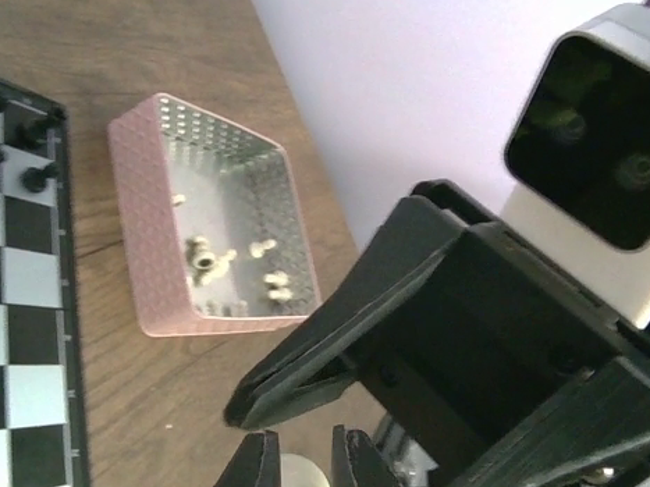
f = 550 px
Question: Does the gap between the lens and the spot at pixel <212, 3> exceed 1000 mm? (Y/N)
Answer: N

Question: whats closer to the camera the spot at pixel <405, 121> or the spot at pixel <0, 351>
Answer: the spot at pixel <0, 351>

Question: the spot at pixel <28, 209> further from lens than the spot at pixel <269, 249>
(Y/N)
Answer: N

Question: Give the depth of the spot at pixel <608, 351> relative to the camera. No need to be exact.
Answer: 136 mm

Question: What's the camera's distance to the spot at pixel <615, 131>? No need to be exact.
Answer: 125 mm

